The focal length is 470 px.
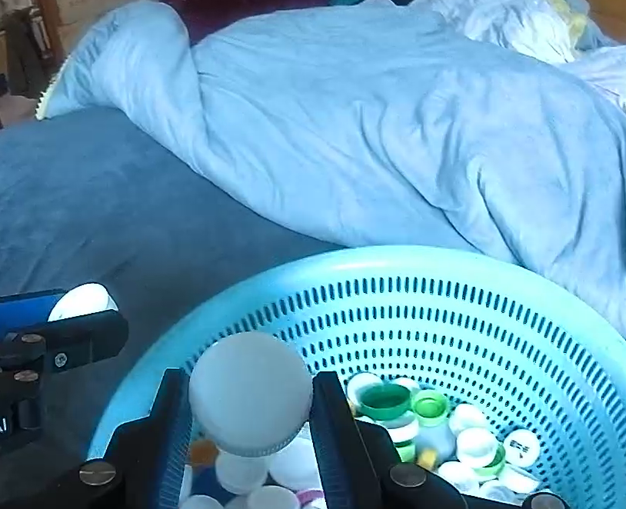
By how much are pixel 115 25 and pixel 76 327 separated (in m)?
1.33

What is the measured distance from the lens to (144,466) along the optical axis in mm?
76

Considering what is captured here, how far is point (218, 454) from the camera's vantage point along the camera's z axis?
28.8 centimetres

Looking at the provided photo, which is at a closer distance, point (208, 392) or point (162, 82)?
point (208, 392)

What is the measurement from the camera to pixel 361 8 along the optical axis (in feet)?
3.88

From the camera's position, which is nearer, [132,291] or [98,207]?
[132,291]

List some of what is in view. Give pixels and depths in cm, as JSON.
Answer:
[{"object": "plain white cap", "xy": [251, 404], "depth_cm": 10.7}]

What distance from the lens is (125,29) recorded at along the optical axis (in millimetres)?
1023

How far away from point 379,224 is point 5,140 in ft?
3.73

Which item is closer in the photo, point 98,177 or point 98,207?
point 98,207

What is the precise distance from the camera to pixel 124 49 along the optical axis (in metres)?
0.97

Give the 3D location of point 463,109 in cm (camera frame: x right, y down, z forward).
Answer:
(20.1, -18.8, 58.0)

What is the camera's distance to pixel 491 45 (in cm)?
91.2

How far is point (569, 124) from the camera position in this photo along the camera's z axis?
510mm

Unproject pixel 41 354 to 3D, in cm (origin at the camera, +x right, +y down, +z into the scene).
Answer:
(-7.9, 3.0, 12.0)

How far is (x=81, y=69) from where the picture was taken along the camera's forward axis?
1215mm

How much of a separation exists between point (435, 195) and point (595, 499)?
14.68 inches

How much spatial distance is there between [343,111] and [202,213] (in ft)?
0.86
